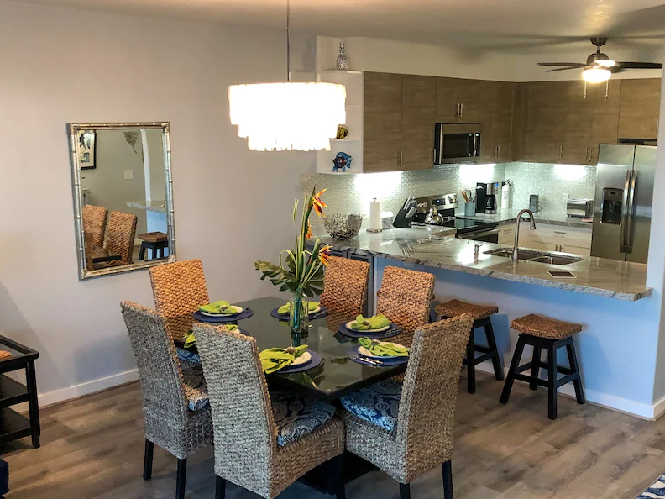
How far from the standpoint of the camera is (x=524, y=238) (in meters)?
7.42

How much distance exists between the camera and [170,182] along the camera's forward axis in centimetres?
521

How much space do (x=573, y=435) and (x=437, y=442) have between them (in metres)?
1.39

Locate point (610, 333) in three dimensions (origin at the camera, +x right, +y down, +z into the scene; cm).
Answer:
(186, 57, 464)

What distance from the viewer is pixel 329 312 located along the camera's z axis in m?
4.42

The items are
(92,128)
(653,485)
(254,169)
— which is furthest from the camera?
(254,169)

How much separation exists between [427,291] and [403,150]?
2647 mm

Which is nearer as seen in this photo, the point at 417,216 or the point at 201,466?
the point at 201,466

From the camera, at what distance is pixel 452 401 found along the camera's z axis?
3.34 metres

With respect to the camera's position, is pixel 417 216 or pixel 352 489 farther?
pixel 417 216

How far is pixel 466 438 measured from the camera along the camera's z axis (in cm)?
422

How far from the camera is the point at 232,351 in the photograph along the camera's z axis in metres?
2.97

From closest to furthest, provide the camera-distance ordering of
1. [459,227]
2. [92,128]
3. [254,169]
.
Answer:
[92,128] < [254,169] < [459,227]

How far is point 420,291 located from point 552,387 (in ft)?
3.93

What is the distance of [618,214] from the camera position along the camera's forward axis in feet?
21.7

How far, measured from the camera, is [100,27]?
475cm

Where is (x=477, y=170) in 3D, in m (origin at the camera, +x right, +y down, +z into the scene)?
(1.63, -0.89, 7.87)

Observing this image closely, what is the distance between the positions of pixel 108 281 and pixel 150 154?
938mm

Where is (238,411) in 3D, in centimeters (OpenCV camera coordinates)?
(-41, 71, 310)

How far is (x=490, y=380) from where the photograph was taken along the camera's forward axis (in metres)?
5.20

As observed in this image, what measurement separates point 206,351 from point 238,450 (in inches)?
18.8

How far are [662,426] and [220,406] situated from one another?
2916mm

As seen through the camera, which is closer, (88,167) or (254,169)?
(88,167)
